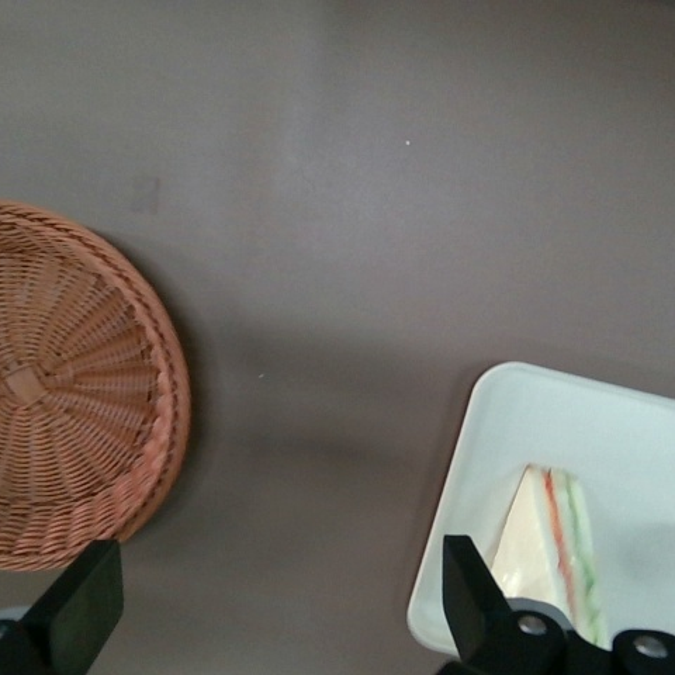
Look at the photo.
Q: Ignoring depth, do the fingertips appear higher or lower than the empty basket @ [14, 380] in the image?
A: lower
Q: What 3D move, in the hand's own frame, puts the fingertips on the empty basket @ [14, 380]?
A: 24.4 cm left, 2.6 cm down, 29.6 cm forward
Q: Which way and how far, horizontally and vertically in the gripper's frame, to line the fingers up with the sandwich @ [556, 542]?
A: 19.8 cm right, 14.3 cm down
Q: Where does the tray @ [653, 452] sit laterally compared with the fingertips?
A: 29.4 cm right
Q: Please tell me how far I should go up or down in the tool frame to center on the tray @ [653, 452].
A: 8.4 cm down
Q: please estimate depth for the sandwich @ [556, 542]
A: 42.3 cm
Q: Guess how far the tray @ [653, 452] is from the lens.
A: 45.4 cm
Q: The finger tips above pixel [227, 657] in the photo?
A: yes
